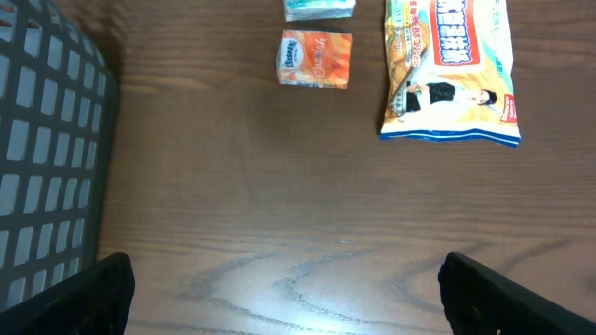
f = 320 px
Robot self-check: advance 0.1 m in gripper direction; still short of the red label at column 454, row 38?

Yes.

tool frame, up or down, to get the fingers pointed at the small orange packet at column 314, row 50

Up.

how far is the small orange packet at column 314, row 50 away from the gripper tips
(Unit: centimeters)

27.6 cm.

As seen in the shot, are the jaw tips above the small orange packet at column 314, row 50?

No.

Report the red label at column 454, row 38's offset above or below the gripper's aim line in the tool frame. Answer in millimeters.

Up: 40 mm.

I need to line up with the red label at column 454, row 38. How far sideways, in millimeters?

Right: 170 mm.

